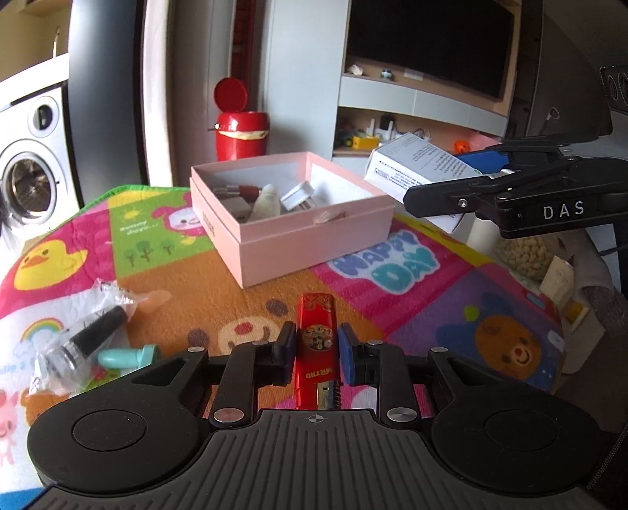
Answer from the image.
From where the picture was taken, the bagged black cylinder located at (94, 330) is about 188 millimeters away.
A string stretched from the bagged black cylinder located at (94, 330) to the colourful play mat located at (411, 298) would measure 303 millimeters.
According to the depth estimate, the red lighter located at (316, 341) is 127 millimeters from the camera.
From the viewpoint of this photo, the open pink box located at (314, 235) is 301 millimeters away.
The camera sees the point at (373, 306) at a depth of 282 millimeters.
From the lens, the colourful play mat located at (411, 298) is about 292 millimeters away.
